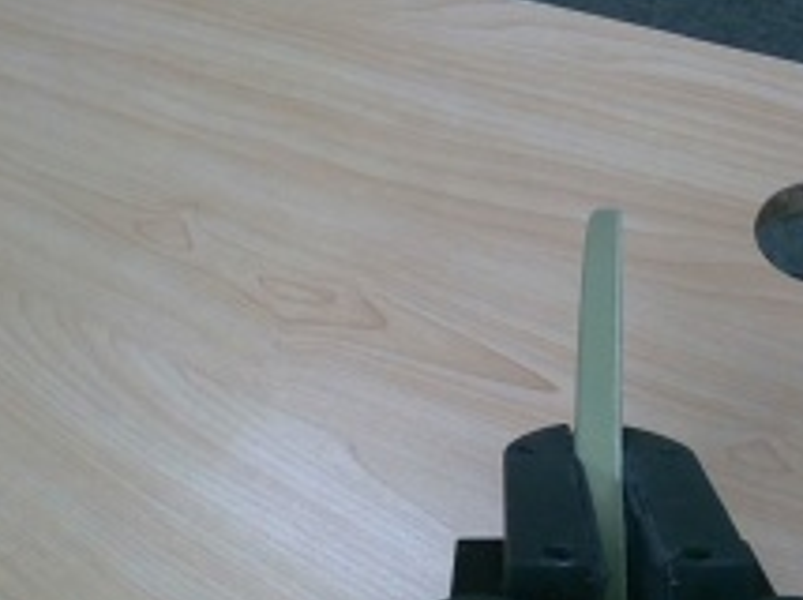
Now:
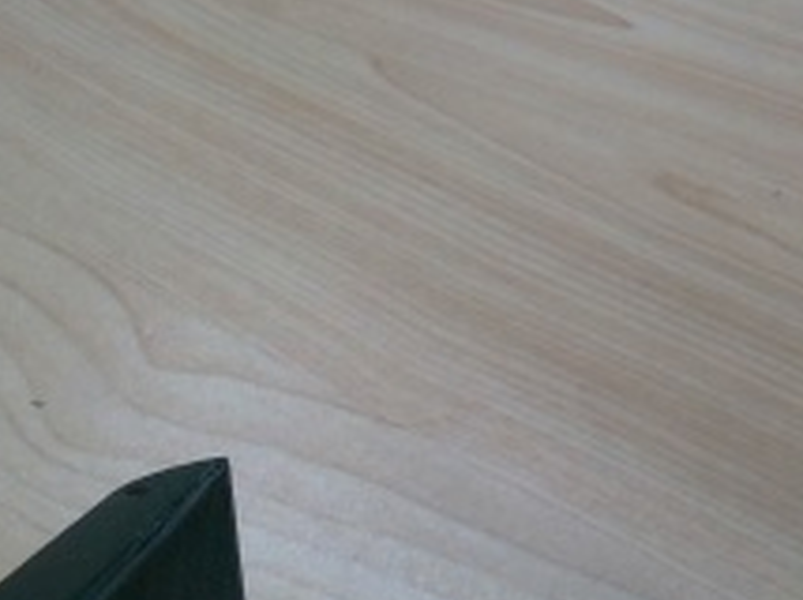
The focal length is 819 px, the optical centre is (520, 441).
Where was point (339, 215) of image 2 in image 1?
out of view
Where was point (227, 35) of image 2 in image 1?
[234, 427]
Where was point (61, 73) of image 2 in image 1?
[112, 478]
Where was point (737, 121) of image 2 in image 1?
hidden
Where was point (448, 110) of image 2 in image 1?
[413, 497]
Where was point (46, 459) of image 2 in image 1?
out of view
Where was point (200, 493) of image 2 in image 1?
on the gripper
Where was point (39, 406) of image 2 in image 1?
out of view
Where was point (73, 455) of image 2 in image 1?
out of view
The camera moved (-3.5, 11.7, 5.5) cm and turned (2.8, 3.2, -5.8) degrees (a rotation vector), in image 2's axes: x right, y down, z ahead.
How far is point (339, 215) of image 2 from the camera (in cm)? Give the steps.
Match in image 1: out of view, so can't triangulate
Depth by eye ≈ 20.1 cm
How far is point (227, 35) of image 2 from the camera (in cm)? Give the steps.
Match in image 1: (234, 427)
Lens distortion: small
Corrected for the turn = (234, 427) rotated by (-2.8, -3.2, 5.8) degrees = (183, 435)
Parallax in y = 435 - 35 = 400 px
Pixels from centre = 435 - 441 = -6 px
Depth = (focal length × move down - pixels from centre × move ahead) / parallax = (819 × 11.7 - (-6) × 5.5) / 400 = (9582.3 - (-33)) / 400 = 9615.3 / 400 = 24.0 cm
